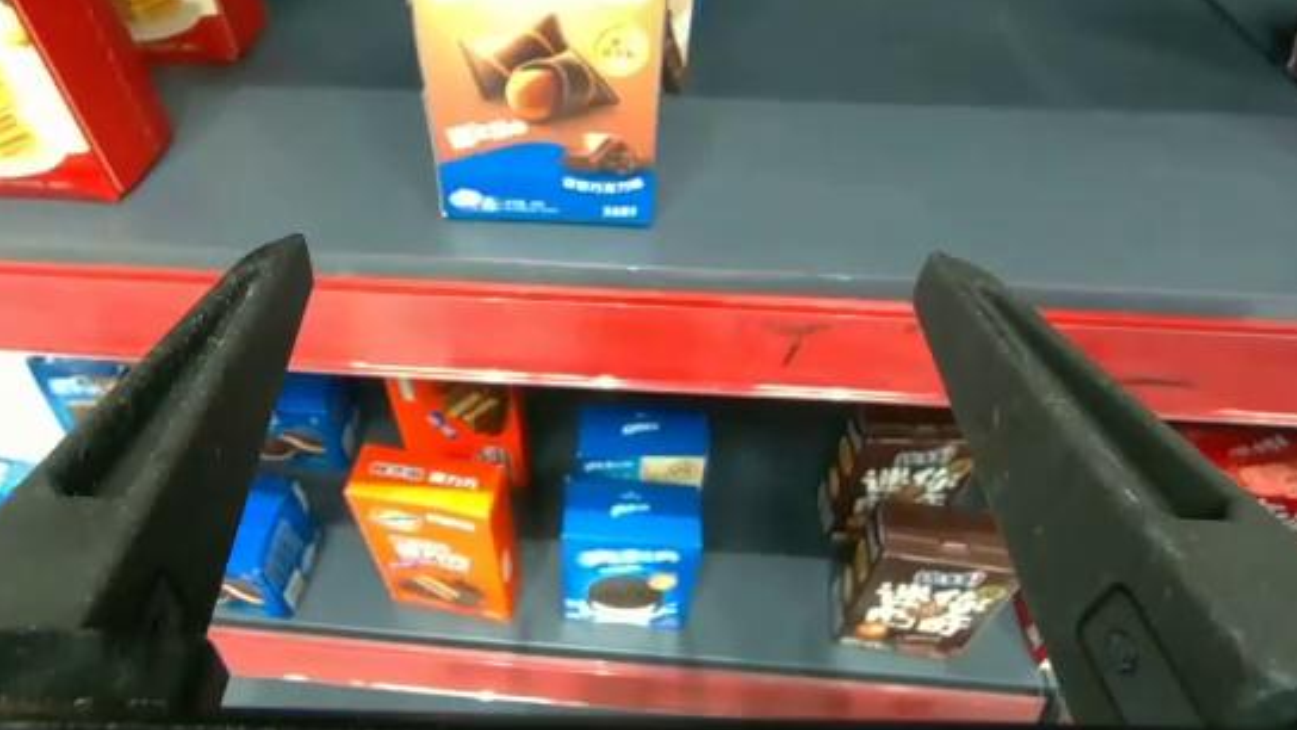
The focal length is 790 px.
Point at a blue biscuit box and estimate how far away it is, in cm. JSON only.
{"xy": [633, 530], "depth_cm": 55.5}
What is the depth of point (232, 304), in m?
0.104
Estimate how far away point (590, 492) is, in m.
0.577
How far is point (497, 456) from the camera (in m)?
0.684
